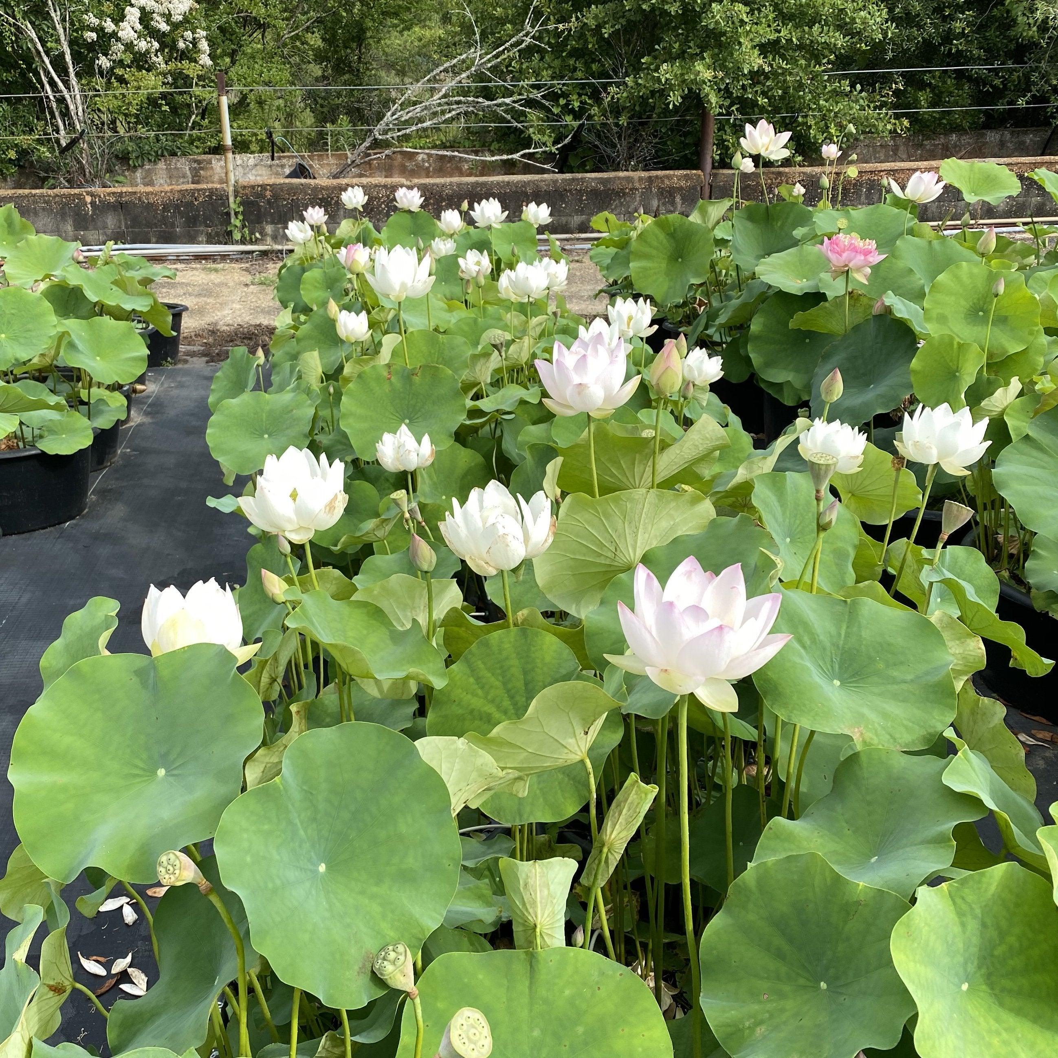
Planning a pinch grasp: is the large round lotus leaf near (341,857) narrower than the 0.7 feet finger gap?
Nope
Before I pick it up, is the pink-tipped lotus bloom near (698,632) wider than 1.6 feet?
Nope
